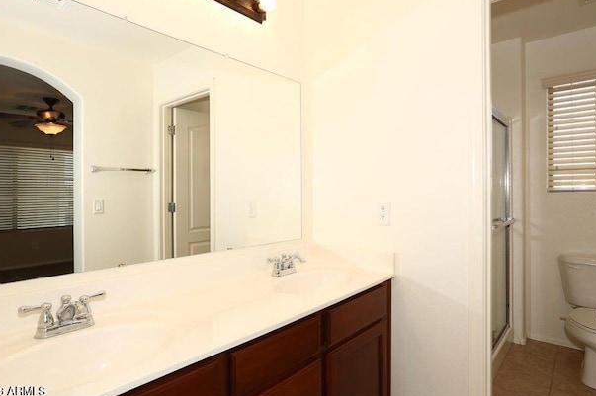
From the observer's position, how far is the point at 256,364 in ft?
3.21

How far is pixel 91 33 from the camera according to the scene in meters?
1.17

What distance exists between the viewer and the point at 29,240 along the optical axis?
104cm

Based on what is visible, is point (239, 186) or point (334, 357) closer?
point (334, 357)

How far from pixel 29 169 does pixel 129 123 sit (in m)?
0.37

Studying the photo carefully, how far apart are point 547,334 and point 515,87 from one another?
2.06 meters

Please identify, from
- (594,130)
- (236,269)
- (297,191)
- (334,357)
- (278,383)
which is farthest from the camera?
(594,130)

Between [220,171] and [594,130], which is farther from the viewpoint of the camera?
[594,130]

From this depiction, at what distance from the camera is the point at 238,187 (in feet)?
5.63

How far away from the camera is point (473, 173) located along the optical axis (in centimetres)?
147

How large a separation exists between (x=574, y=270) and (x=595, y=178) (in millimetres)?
735

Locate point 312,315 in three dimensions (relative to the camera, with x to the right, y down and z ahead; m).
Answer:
(0.05, 0.42, 1.19)

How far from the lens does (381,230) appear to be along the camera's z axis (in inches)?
68.5

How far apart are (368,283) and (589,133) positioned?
8.03 feet

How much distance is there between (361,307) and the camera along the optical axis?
1.43m

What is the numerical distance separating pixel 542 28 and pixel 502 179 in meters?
1.19

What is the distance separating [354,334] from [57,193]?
1231 mm

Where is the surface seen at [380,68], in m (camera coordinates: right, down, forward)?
(0.43, -0.68, 1.75)

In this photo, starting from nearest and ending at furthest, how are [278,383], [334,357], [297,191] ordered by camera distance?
[278,383], [334,357], [297,191]

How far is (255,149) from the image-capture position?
1.81m

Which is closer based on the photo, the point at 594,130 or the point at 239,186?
the point at 239,186

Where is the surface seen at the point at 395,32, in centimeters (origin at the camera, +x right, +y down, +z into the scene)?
(50, -85, 170)

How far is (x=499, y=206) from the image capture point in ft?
8.41
